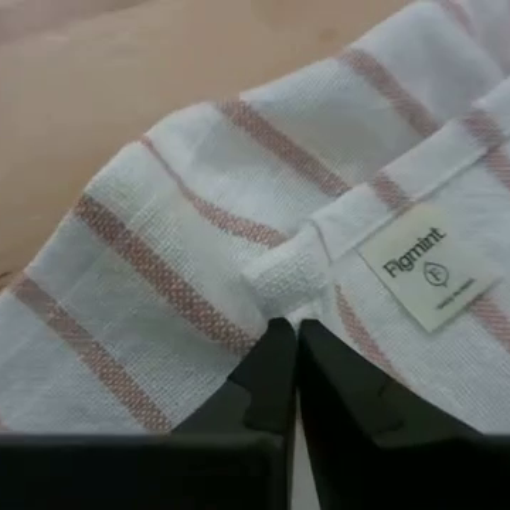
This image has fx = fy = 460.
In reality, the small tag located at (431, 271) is 3 centimeters wide.
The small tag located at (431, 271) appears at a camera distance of 14 centimeters.
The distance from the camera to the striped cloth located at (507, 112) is 16 centimeters.
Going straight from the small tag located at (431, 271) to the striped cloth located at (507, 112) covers 6 centimeters.
